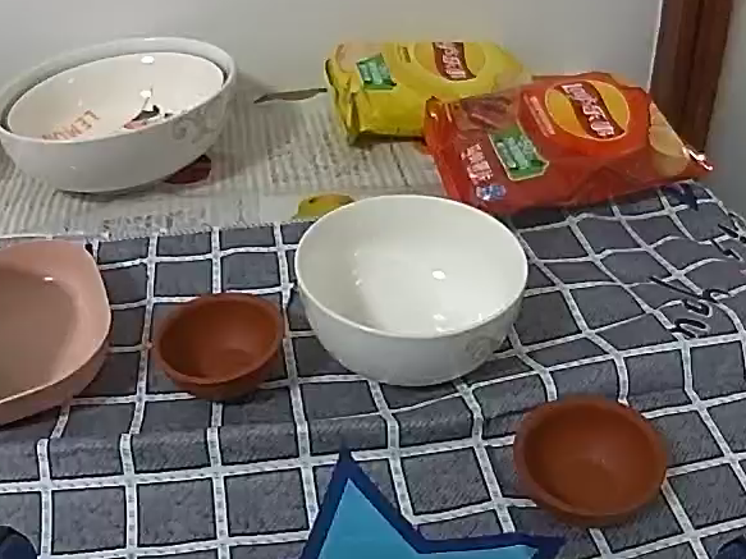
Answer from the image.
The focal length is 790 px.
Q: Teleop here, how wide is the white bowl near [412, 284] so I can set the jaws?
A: 0.118 metres
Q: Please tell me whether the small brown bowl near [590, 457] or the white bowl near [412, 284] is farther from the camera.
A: The white bowl
